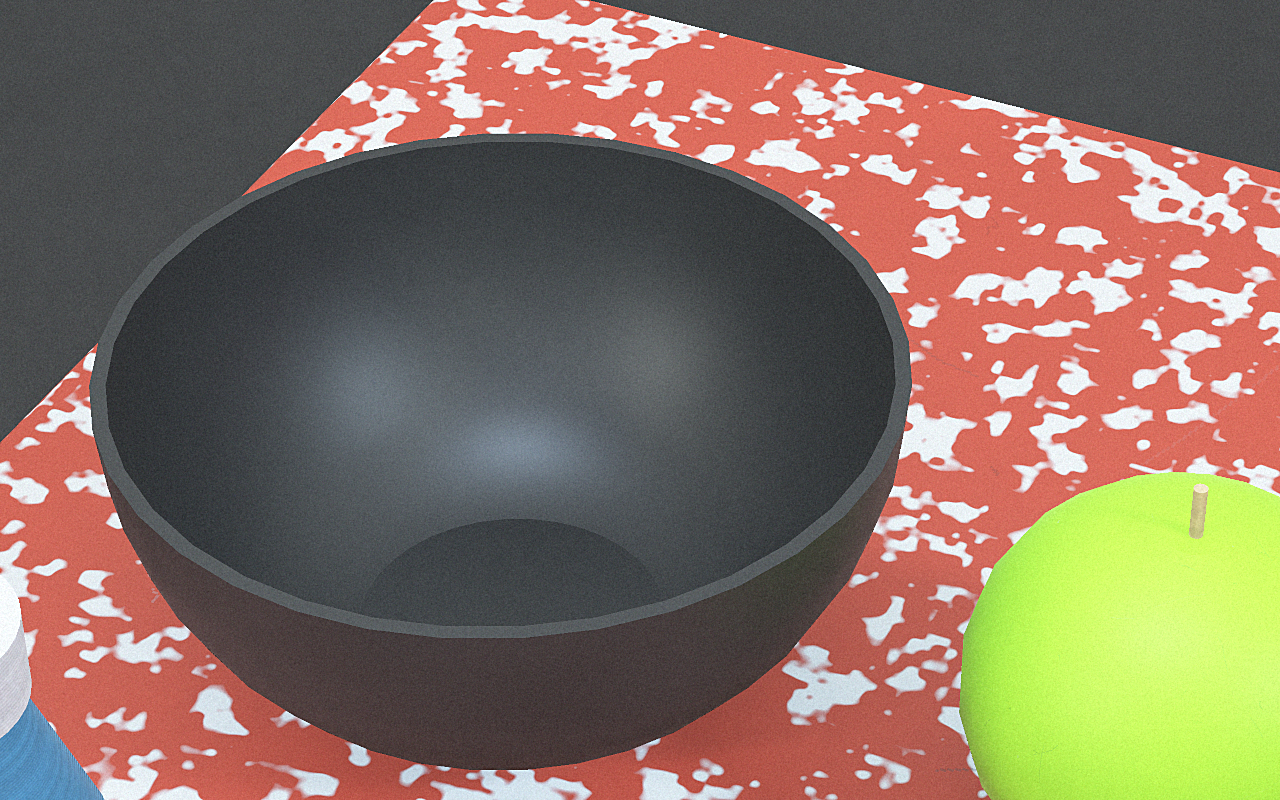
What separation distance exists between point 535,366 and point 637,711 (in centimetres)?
12.5

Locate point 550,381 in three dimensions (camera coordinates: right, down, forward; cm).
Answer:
(-1.8, -0.4, 73.5)

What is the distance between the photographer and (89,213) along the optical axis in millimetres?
2441

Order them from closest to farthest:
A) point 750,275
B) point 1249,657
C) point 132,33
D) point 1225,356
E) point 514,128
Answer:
point 1249,657 → point 750,275 → point 1225,356 → point 514,128 → point 132,33

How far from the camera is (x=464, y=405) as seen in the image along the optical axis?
2.411ft

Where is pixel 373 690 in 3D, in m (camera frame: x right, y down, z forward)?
(-0.046, 0.050, 0.618)

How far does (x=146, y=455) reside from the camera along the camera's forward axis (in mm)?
681

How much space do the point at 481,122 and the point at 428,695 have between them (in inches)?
10.09

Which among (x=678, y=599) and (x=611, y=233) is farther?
(x=611, y=233)

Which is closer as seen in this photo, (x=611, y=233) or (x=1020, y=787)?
(x=1020, y=787)

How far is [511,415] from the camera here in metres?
0.735

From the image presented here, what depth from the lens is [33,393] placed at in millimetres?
2287

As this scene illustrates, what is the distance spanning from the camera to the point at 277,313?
2.354ft

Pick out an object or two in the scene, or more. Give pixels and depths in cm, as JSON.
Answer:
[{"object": "bowl", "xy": [502, 440], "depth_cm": 73.4}]

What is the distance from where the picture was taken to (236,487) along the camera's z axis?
2.314ft

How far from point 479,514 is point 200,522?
6.2 centimetres

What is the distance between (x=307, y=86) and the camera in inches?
100.82

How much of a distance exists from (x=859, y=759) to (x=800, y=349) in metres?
0.084
